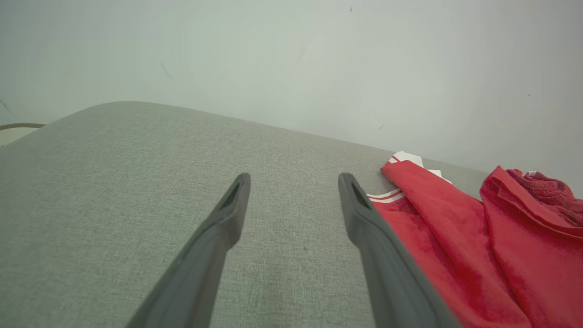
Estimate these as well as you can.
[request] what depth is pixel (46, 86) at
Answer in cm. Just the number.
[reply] 50.5
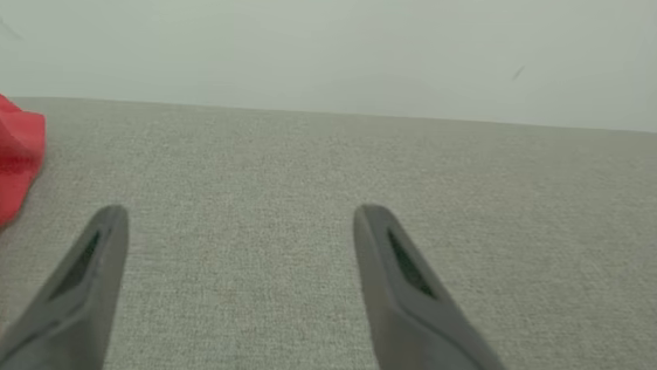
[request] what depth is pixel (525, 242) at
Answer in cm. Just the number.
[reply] 31.1
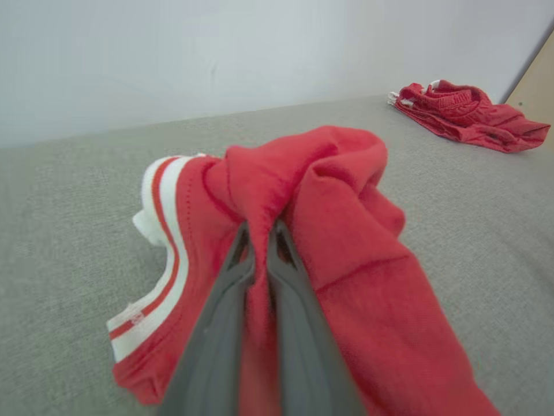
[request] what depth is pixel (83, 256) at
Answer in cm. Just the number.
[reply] 14.3
